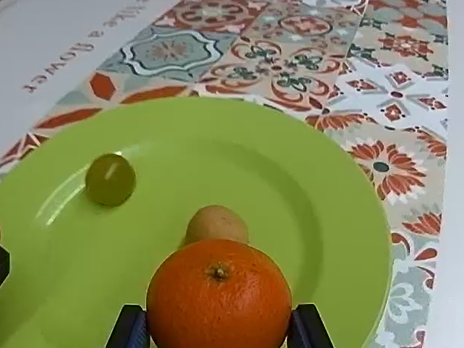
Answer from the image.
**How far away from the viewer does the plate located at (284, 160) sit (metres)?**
0.25 m.

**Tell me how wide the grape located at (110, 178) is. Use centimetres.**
3 cm.

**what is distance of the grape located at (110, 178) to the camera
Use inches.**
9 in.

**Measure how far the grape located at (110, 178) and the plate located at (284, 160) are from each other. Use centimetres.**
10 cm.

